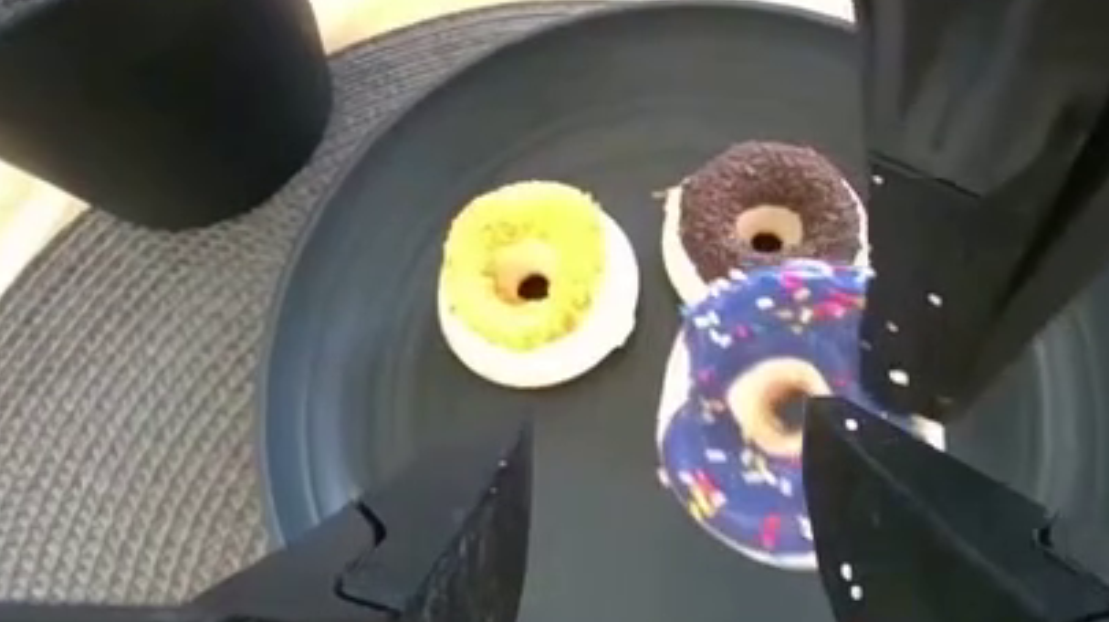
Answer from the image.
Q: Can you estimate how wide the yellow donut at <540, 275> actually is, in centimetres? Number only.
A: 4.7
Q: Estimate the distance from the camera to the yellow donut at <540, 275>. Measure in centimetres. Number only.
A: 21.9
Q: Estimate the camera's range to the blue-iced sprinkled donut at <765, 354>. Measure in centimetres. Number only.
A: 14.7
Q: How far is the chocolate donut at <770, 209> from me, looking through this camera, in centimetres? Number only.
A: 21.7
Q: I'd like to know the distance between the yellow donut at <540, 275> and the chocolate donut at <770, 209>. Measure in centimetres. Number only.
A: 5.9
